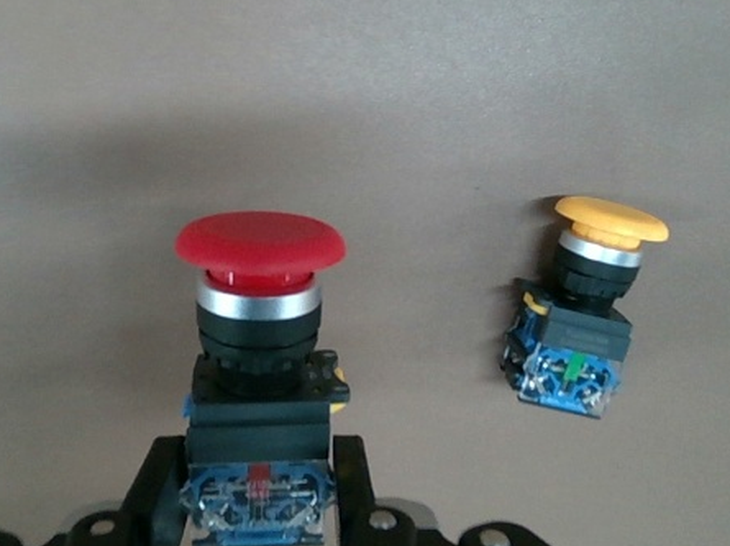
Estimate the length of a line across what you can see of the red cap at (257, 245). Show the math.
Physical size ≈ 4.0 cm
Edges: (179, 235), (343, 256)
Apparent size = √((343 − 179)² + (256 − 235)²) = 165 px
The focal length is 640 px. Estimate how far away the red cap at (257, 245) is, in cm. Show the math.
Depth = focal length × physical size ÷ apparent size = 640 × 4.0 ÷ 165 = 15.5 cm
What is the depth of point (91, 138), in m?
0.248
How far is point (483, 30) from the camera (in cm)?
23.5
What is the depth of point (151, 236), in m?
0.256
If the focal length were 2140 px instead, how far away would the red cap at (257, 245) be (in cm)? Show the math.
Depth = focal length × physical size ÷ apparent size = 2140 × 4.0 ÷ 165 = 51.9 cm
